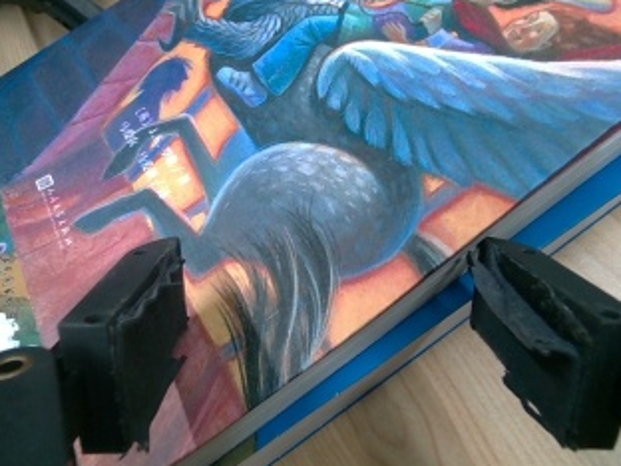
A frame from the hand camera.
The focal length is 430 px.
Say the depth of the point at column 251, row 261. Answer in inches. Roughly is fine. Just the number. 4
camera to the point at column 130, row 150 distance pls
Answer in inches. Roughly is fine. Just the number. 5
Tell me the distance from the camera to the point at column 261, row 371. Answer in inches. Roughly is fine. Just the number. 4
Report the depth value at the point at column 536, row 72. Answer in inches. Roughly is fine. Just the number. 4
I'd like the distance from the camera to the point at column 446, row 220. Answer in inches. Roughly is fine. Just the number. 4
